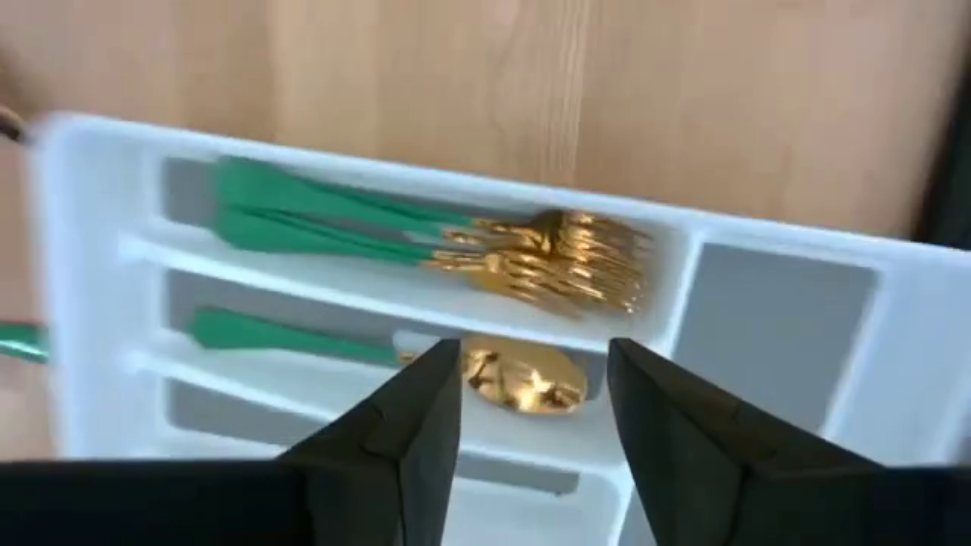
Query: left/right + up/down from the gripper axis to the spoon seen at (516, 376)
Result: 0.2 cm right, 6.7 cm down
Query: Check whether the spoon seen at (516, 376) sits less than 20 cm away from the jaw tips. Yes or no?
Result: yes
